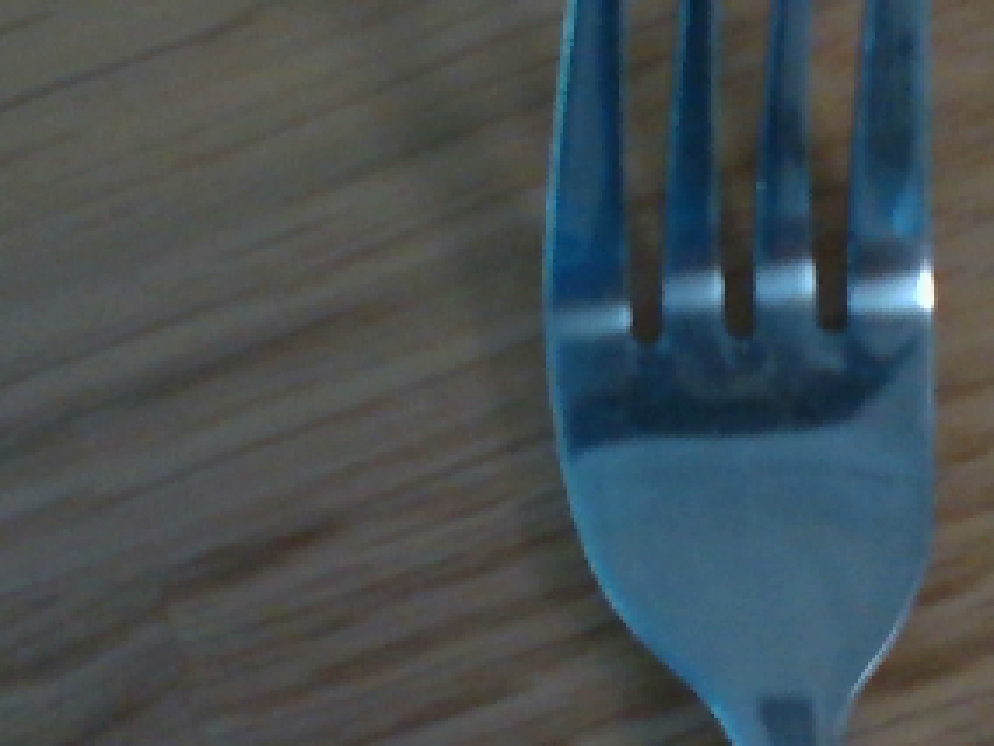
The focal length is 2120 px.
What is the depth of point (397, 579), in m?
0.157
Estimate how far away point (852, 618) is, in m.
0.150
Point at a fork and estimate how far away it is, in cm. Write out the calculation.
Position in the image: (747, 460)
Edge pixels: (553, 426), (931, 419)
Size in the image = sqrt((931 - 553)**2 + (426 - 419)**2) = 378 px
True size ~ 2.7 cm
Depth = focal length * true size / size in the image = 2120 * 2.7 / 378 = 15.1 cm
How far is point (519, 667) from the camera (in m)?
0.155
